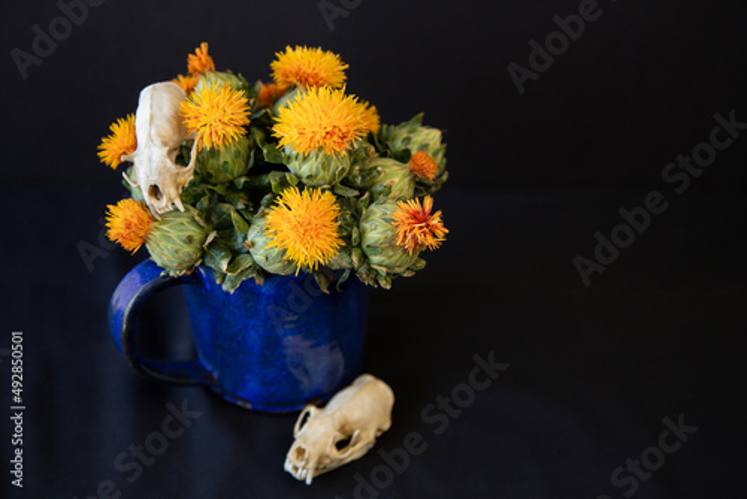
In this picture, how far from the camera is the bouquet of orange flowers at pixel (275,175) in centimeters?
50.0 centimeters.
What's the biggest dimension of the blue ceramic mug at pixel (253,335) in centimeters?
12.5 centimeters.
Whats the length of the animal skull at pixel (160,147)
(Unit: centimeters)
5.9 centimeters.
How far does the bouquet of orange flowers at pixel (275,175) extend at its longest in centimeters?
15.2 centimeters.
Does the animal skull at pixel (160,147) fit in 2 centimeters of space side to side? Write 1 for yes and 0 for no.
0
What's the depth to the blue ceramic mug at pixel (253,335) in centimeters?
54.2 centimeters.
